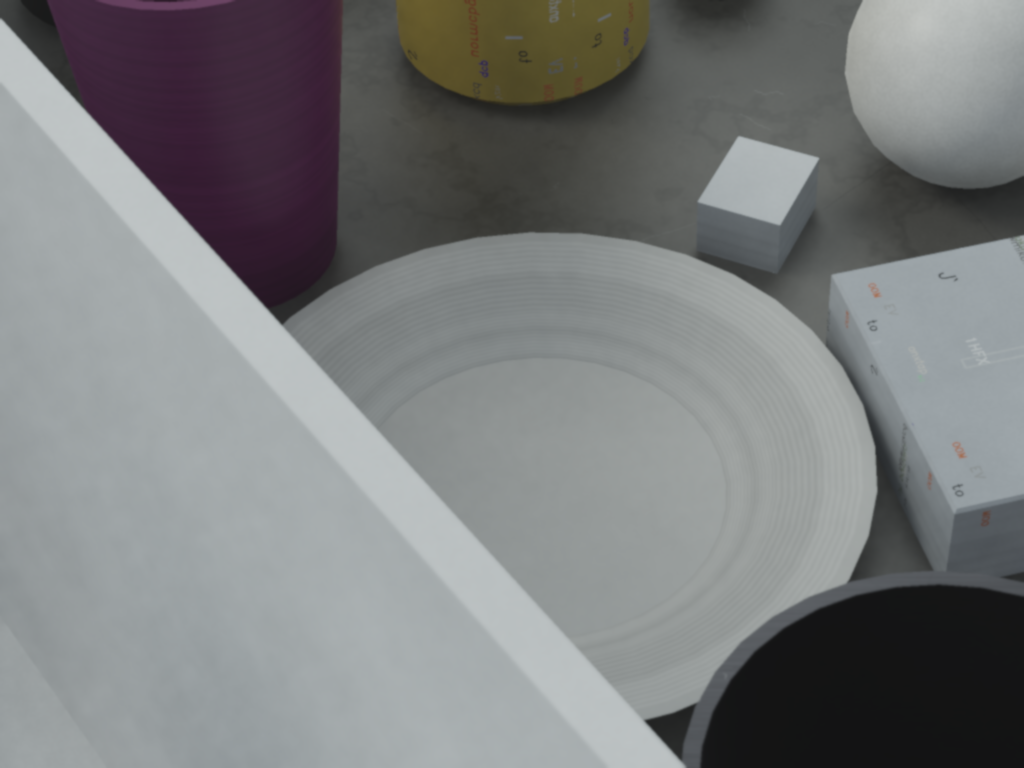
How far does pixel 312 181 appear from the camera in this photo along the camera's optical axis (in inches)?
24.11

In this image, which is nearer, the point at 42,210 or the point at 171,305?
the point at 171,305

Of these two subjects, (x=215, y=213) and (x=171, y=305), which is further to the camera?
(x=215, y=213)

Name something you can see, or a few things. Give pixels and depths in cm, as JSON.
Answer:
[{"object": "block", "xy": [757, 204], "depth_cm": 63.1}]

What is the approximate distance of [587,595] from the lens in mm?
559

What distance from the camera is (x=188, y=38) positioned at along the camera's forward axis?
55.6 cm

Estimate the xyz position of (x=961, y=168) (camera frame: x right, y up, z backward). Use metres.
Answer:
(0.118, 0.056, -0.629)

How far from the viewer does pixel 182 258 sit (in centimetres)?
32.5

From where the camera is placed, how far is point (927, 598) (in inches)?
16.54

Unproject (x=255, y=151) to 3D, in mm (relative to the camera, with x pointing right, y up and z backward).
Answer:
(-63, 57, -590)

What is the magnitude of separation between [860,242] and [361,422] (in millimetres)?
364

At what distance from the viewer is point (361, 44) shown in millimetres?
713

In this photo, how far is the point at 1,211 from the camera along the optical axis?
0.387 m

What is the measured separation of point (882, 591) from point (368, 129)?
0.307m

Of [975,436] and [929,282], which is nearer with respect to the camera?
[975,436]

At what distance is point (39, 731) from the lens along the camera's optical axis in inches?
21.19

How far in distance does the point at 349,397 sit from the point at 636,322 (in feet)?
0.249

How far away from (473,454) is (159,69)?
0.393ft
